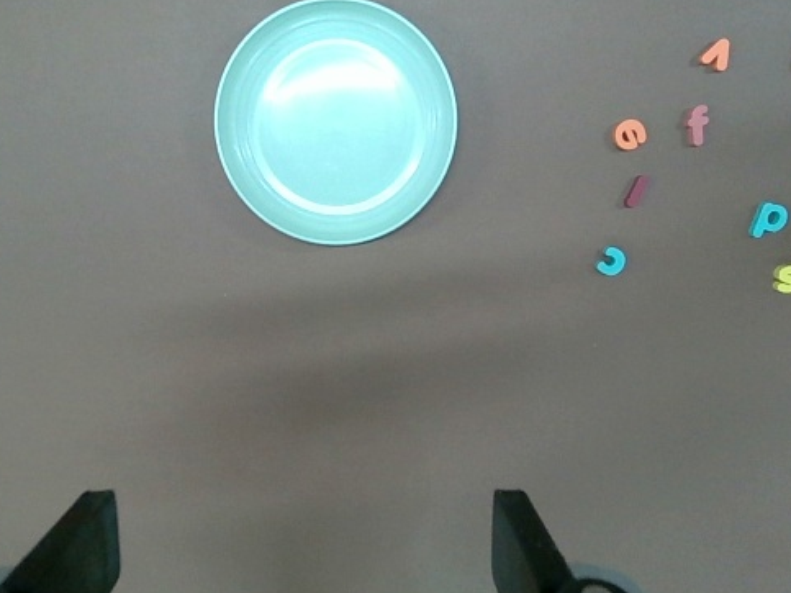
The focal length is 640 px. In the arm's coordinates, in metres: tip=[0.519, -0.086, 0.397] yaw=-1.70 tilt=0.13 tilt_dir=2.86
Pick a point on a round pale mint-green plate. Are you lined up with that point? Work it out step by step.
Round pale mint-green plate: pixel (336, 117)
Going straight down, the gripper lands at: (343, 241)
Gap right in the image ≈ -0.004 m
Gap up in the image ≈ 0.103 m
Image right, in the arm's axes = (cos(yaw), sin(yaw)) = (cos(-1.70), sin(-1.70)) = (-0.129, -0.992)
Image up, in the arm's axes = (-sin(yaw), cos(yaw)) = (0.992, -0.129)
Move = gap right × image right + gap up × image up = -0.004 × (-0.129, -0.992) + 0.103 × (0.992, -0.129) = (0.103, -0.009) m
New position = tip + move = (0.519, -0.086) + (0.103, -0.009) = (0.622, -0.095) m
Distance to move = √(0.103² + (-0.009)²) = 0.103 m
Lined up (within 0.02 m)? 0.103 ≥ 0.02, so no
